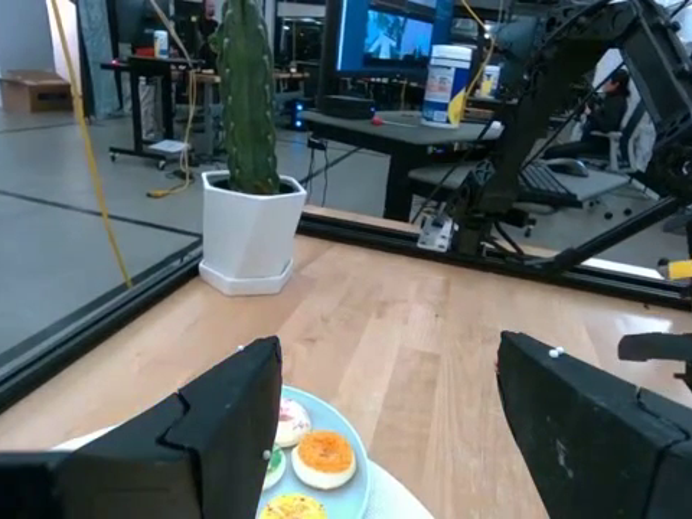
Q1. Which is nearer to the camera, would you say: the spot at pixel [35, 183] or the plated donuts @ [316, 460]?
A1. plated donuts @ [316, 460]

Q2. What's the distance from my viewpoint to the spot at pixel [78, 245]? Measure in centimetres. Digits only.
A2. 260.5

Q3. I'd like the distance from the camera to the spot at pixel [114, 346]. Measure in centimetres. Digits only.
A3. 48.9

